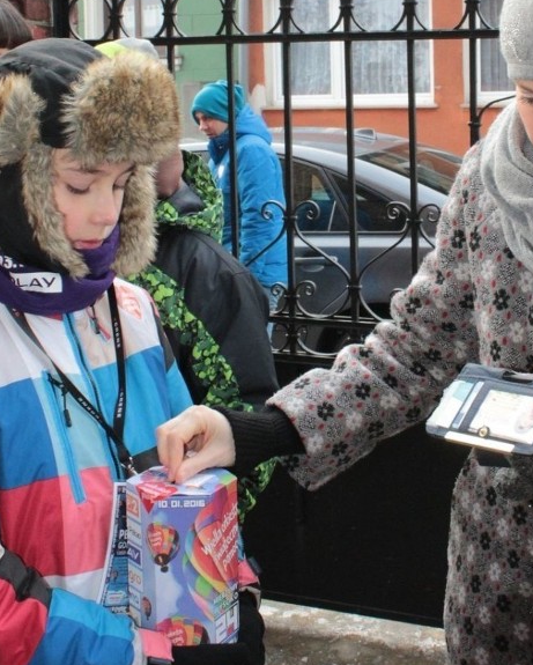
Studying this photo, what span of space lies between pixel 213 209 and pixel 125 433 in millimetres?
1163

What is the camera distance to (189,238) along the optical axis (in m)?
2.87

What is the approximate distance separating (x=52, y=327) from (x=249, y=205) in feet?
10.2

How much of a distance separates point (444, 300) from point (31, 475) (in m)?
0.75

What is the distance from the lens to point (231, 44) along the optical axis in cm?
401

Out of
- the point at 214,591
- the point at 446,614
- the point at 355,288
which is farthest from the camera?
the point at 355,288

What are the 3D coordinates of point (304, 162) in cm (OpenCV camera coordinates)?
(17, -77, 579)

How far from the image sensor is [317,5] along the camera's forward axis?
15.6 m

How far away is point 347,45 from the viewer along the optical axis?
3940 millimetres

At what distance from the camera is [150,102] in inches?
74.1

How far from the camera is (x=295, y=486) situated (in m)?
4.14

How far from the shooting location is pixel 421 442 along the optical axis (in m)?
3.93

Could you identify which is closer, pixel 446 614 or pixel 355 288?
pixel 446 614

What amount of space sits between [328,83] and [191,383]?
1276 centimetres

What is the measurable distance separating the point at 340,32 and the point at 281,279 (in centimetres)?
170

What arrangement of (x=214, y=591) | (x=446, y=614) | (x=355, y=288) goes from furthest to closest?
1. (x=355, y=288)
2. (x=446, y=614)
3. (x=214, y=591)

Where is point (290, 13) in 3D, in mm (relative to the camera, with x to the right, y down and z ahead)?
(75, -979, 3931)

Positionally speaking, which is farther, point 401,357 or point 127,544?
point 401,357

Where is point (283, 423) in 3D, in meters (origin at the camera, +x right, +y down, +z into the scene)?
(0.03, 0.15, 2.14)

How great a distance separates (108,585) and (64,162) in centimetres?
60

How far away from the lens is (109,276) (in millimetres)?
1921

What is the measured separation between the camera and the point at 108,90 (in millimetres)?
1833

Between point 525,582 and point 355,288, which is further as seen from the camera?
point 355,288
